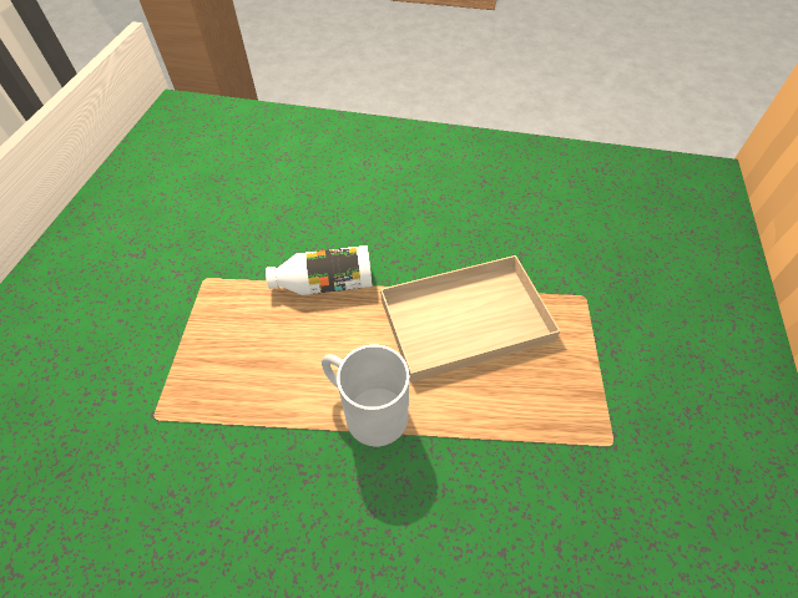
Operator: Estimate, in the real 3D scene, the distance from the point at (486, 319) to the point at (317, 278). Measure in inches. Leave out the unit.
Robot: 9.4
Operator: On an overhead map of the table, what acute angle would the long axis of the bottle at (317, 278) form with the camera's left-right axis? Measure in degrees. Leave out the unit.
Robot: 9
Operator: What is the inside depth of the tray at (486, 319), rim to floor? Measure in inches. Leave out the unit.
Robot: 0.9
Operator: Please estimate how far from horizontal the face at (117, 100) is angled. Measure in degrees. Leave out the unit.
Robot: 90
